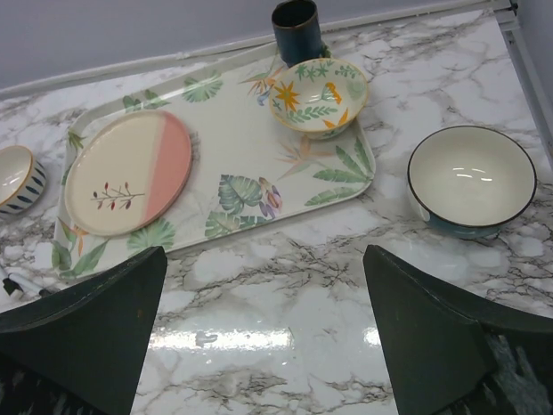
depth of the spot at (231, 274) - 417mm
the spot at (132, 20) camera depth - 585mm
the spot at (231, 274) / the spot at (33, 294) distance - 290mm
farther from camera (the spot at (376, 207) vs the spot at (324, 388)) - the spot at (376, 207)
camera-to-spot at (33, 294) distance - 476mm
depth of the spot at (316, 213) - 425mm
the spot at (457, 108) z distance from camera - 442mm
